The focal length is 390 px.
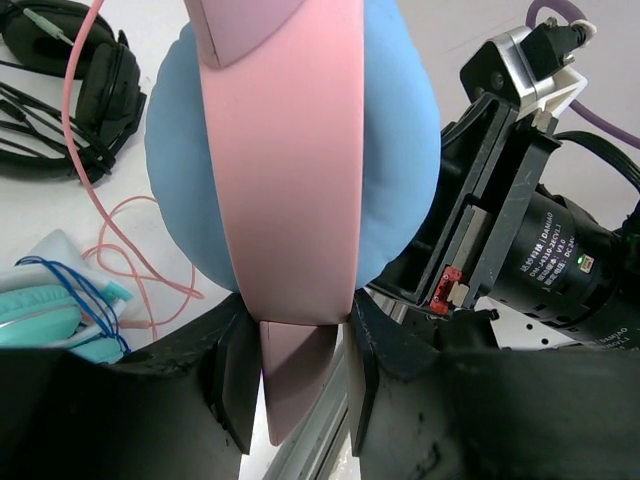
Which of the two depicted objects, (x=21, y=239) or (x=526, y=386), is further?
(x=21, y=239)

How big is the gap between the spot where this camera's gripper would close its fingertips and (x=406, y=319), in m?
0.491

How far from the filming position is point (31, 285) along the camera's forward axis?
26.8 centimetres

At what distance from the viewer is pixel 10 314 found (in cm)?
23.3

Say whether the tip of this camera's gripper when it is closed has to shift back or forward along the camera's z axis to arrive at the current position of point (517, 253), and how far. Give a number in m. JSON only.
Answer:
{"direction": "forward", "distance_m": 0.023}

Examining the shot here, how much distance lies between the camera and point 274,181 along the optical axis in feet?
0.270

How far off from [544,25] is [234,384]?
209 mm

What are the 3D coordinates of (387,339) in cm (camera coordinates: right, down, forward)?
(1.5, 2.1, 8.7)

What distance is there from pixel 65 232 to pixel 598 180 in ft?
2.325

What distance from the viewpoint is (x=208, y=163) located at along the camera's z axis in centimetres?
9.5

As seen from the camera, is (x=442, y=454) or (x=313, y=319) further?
(x=313, y=319)

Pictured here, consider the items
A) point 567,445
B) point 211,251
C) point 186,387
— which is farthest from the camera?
point 211,251

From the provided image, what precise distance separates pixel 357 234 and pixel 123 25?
1.724 feet

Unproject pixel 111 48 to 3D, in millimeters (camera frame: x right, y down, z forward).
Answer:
(-195, -182, 363)

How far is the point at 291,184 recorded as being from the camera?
82 mm

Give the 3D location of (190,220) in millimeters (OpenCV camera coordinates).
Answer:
(-35, -6, 105)

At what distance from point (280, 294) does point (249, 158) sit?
0.040 meters

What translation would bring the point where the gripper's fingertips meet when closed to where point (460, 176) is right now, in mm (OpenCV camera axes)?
(68, -46, 23)

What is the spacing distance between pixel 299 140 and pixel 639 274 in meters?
0.181

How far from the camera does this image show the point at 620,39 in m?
0.497

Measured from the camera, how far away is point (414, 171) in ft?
0.329

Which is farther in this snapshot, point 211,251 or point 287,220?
point 211,251

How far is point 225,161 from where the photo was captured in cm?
8.1

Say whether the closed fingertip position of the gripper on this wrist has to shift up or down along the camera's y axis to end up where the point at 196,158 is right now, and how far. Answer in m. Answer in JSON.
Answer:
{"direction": "up", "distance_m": 0.037}

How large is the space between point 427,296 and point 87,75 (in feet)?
1.170

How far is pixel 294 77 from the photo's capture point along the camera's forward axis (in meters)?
0.071

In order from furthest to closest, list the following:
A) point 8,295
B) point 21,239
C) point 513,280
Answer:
point 21,239
point 8,295
point 513,280
